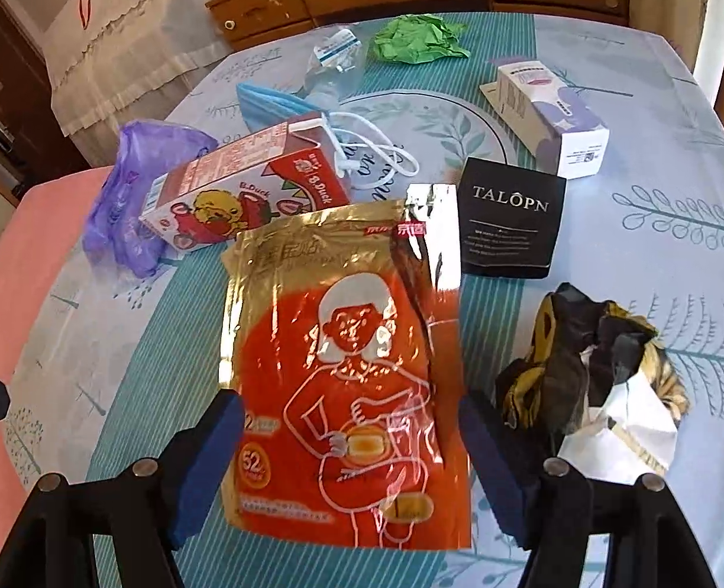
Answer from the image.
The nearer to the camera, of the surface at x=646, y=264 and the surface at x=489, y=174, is the surface at x=646, y=264.
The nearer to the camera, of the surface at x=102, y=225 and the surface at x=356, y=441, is the surface at x=356, y=441.
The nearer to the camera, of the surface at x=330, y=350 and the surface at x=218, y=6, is the surface at x=330, y=350.
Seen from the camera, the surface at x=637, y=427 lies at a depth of 3 inches.
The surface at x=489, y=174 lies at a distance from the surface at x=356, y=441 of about 6 inches.
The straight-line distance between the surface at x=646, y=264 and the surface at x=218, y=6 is 49 inches.
